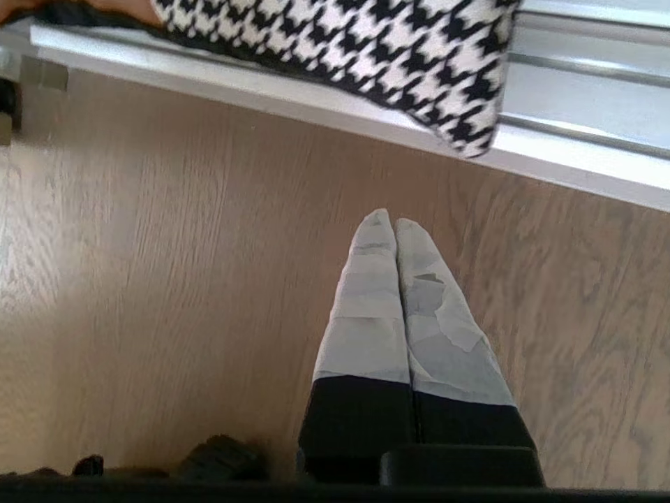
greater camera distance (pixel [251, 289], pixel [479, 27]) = pixel [251, 289]
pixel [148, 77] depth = 48.4 cm
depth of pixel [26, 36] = 48.9 cm
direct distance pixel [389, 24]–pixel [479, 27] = 4.4 cm
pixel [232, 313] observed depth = 50.0 cm
